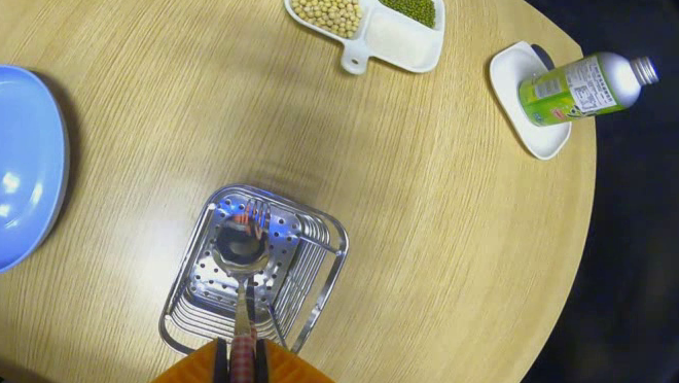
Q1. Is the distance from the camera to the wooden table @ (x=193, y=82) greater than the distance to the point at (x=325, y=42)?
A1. no

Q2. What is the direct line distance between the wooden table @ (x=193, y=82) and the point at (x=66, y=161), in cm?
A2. 12.5 centimetres

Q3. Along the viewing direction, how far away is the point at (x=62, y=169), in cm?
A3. 17.8 centimetres

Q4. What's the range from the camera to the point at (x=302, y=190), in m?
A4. 0.262 metres

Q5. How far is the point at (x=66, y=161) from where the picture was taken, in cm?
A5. 18.5 centimetres

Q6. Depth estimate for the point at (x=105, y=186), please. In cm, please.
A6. 21.4 centimetres

